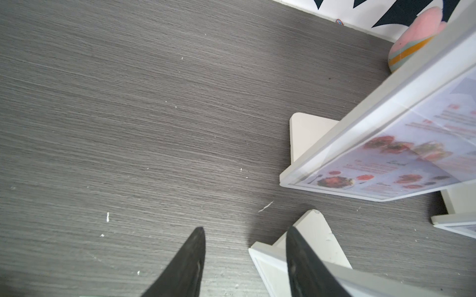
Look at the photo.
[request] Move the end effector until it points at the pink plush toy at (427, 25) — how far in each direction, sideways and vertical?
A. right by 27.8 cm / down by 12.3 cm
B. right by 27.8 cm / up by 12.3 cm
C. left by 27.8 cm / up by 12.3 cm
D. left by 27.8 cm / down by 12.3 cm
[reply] B.
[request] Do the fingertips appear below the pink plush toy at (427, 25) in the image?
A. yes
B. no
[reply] A.
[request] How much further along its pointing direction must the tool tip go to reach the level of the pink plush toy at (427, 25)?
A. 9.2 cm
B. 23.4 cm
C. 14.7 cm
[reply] B.
